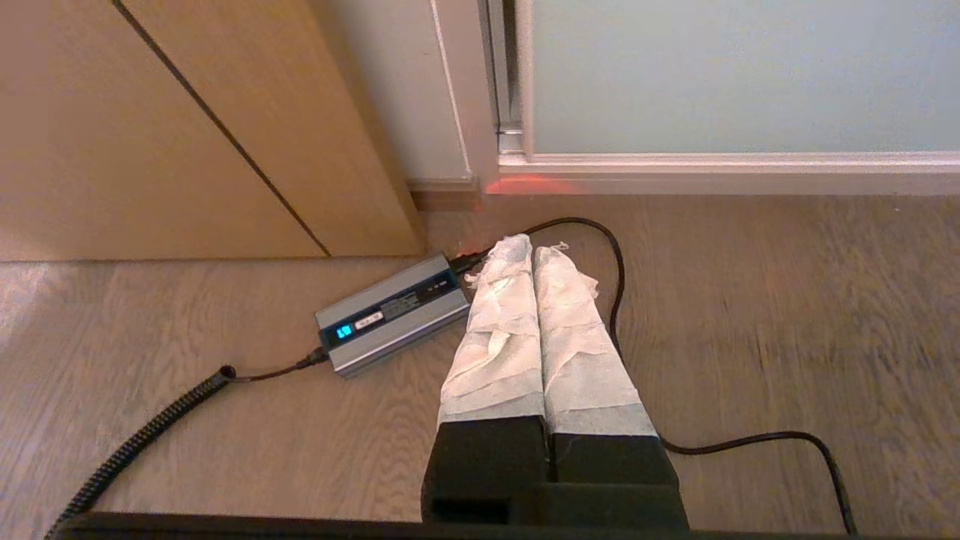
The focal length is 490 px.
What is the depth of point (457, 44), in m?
0.591
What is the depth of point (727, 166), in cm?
78.6
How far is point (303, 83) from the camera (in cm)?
48.3
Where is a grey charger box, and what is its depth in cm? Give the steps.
Pixel: (415, 302)
Opposite edges: (325, 349), (459, 284)
Size in the image = sqrt((459 - 325)^2 + (349 - 284)^2) = 149 px
Real size ≈ 22.5 cm
Distance from the camera = focal length * real size / size in the image = 490 * 22.5 / 149 = 74.0 cm
